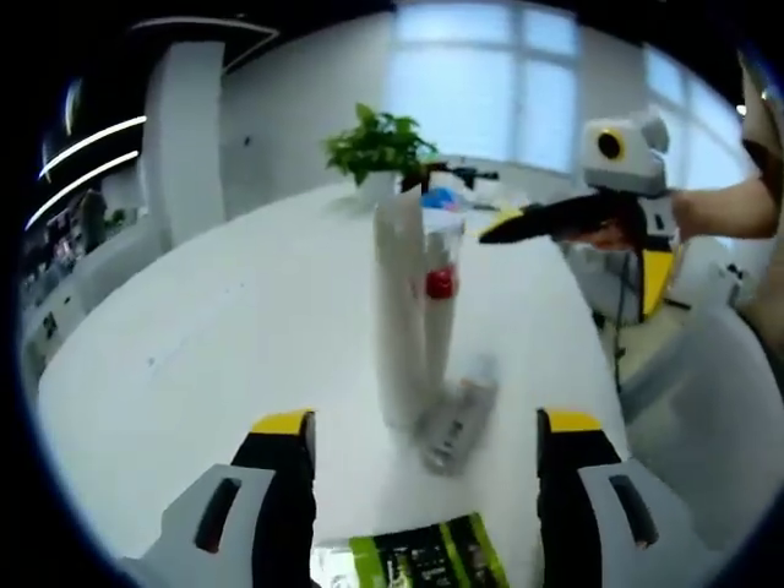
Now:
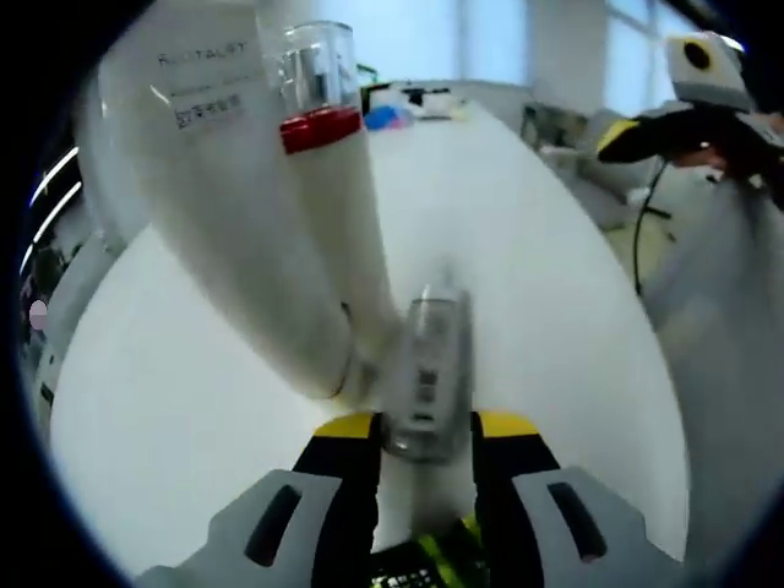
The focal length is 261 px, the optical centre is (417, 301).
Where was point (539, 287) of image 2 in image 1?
[545, 383]
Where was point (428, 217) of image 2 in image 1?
[474, 317]
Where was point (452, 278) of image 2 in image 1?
[488, 372]
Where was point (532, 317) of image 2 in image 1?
[536, 403]
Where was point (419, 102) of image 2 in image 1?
[471, 186]
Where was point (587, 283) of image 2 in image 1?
[581, 383]
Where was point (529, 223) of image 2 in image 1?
[548, 332]
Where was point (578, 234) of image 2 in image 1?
[584, 343]
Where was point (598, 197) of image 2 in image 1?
[620, 293]
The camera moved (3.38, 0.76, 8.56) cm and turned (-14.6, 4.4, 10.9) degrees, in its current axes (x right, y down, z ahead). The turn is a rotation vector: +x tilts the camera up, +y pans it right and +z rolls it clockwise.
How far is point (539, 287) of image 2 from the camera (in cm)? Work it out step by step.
Match in image 1: (545, 383)
Lens distortion: too large to triangulate
Depth by eye ≈ 18.3 cm
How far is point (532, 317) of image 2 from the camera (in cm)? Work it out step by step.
Match in image 1: (536, 403)
Lens distortion: too large to triangulate
Depth by eye ≈ 16.5 cm
